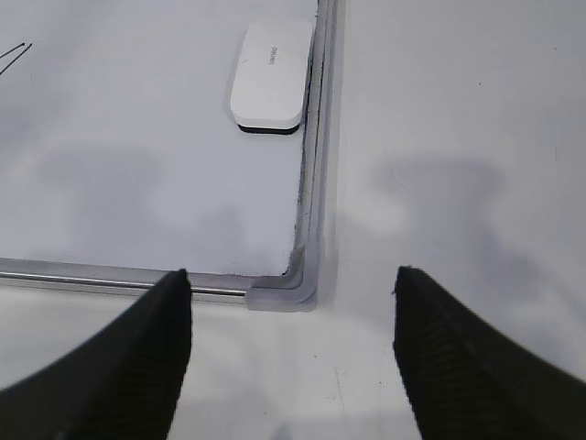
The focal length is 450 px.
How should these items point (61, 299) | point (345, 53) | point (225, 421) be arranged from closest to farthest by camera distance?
1. point (225, 421)
2. point (61, 299)
3. point (345, 53)

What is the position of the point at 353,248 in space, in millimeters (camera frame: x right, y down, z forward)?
(44, 34, 336)

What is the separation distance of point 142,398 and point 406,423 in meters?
0.229

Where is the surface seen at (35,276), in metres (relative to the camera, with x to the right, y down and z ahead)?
(-0.182, 0.051, 0.318)

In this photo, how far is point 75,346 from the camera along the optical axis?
30.4 cm

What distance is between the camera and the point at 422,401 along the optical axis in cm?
10.0

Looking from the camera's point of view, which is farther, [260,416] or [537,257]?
[537,257]

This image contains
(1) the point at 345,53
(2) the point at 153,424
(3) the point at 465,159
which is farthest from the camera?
(1) the point at 345,53

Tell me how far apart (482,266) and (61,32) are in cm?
47.2

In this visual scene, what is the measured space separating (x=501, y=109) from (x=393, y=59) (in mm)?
114

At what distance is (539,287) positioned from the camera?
1.027 ft

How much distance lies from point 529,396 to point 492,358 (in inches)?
0.45

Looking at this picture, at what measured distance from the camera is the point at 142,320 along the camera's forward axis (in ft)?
0.296

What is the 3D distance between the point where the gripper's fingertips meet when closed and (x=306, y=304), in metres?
0.186

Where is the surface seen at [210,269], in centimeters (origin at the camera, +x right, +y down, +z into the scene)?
(-6.1, 4.7, 32.2)

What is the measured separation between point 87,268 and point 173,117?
0.153 metres

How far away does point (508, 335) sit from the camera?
296 millimetres

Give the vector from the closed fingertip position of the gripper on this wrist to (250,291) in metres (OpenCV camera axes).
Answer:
(-0.029, 0.034, 0.181)

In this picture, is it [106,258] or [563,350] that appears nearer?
[563,350]

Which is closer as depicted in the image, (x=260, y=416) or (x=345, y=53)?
(x=260, y=416)

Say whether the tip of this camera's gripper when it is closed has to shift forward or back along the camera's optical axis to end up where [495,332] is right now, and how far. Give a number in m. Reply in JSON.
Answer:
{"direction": "back", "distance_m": 0.034}

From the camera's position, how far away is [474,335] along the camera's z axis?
8.5 cm

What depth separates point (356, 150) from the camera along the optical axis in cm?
38.6

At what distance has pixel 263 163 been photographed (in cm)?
37.3

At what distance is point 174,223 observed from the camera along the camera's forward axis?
346mm

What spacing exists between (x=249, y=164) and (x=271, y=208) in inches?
1.91

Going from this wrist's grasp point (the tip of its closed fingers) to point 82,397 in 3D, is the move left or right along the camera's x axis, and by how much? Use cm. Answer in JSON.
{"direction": "left", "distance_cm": 3.0}
